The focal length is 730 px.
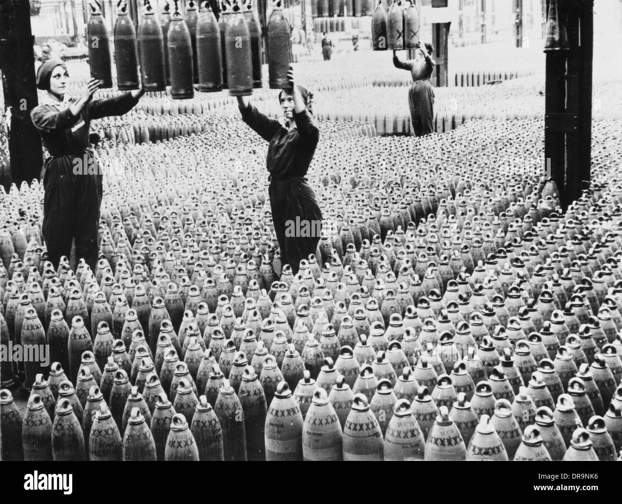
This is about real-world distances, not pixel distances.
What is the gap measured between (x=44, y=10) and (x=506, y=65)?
12.8 m

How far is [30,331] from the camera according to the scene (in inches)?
130

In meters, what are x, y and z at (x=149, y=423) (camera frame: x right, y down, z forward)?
(-0.53, 0.56, 2.40)

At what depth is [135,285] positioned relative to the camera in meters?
3.66

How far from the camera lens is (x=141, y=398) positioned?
7.79 ft

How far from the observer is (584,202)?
17.3ft

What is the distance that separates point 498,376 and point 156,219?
3517 mm

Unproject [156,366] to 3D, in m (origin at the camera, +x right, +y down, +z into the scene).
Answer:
(-0.61, 0.45, 2.90)

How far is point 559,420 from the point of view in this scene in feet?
6.95

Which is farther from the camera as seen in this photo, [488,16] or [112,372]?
[488,16]

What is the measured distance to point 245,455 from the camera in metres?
2.51

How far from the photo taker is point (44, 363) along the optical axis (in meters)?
3.35

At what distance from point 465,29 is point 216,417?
28.0m

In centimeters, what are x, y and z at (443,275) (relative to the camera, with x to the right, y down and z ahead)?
(70, 13, 389)

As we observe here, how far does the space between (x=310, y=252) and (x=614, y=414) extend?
2.49 metres

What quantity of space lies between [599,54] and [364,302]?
16604 millimetres

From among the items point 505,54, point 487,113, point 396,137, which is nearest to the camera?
point 396,137

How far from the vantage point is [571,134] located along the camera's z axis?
243 inches

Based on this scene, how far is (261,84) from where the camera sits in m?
3.30

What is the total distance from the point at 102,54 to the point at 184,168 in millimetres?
3838

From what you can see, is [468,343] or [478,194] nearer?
[468,343]

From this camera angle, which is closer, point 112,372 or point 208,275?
point 112,372

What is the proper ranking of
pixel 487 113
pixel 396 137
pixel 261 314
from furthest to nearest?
pixel 487 113 → pixel 396 137 → pixel 261 314
